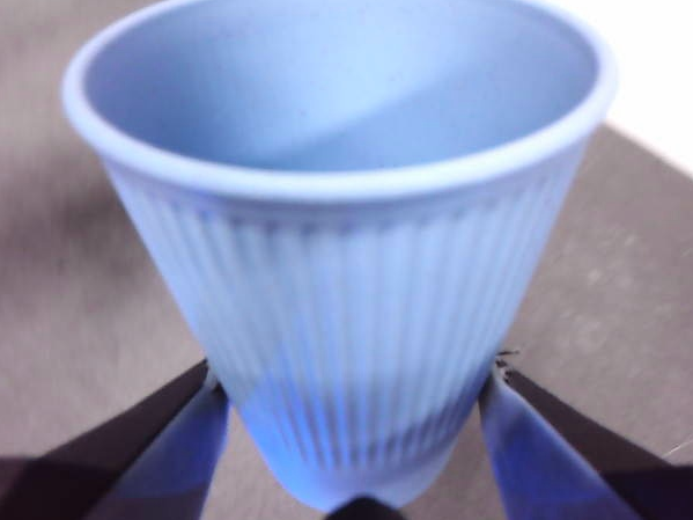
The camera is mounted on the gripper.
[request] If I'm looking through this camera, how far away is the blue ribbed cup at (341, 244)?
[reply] 5.9 cm
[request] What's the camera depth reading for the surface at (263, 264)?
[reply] 6.3 cm
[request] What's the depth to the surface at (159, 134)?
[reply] 9.8 cm
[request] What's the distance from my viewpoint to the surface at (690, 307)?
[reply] 54.0 cm
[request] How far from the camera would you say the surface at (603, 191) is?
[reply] 61.8 cm
